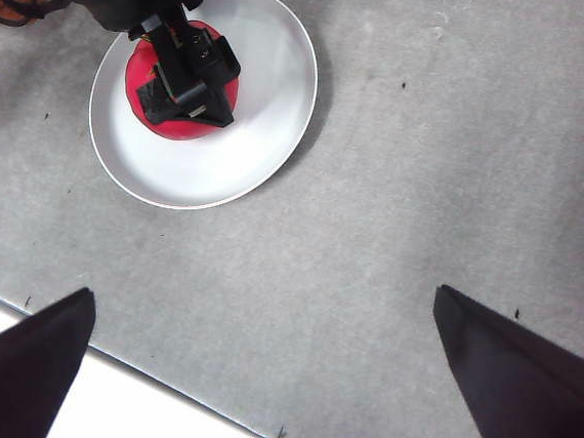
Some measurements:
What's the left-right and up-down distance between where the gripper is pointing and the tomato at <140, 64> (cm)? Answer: 8.5cm left and 3.8cm up in the end effector's frame.
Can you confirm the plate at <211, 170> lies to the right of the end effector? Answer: no
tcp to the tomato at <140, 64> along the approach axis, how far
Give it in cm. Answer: Roughly 22.1cm ahead of the tips.
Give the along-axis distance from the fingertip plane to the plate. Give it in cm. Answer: 22.6cm forward.
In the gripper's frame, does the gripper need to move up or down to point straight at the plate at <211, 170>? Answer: In gripper coordinates, the vertical direction toward the plate at <211, 170> is down.
